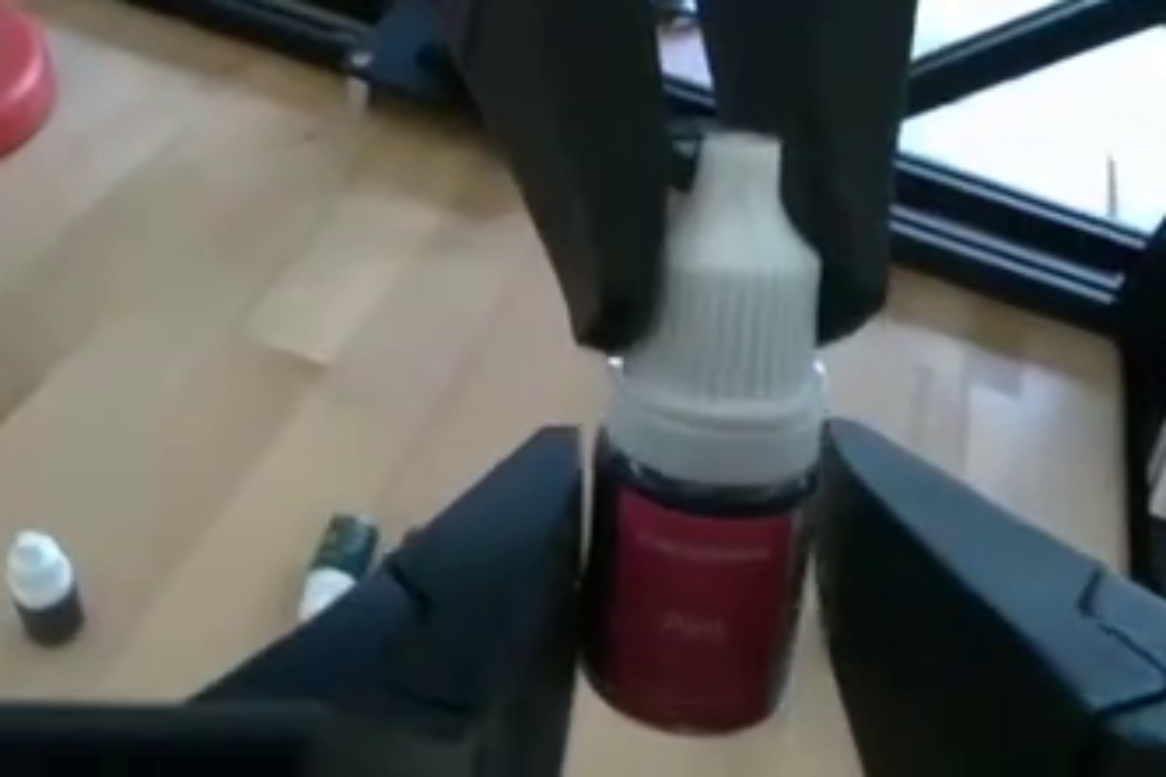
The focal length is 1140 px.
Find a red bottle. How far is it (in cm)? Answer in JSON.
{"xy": [695, 547], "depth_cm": 9.2}
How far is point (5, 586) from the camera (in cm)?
37.6
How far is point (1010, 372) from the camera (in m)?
0.531
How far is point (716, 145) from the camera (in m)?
0.094
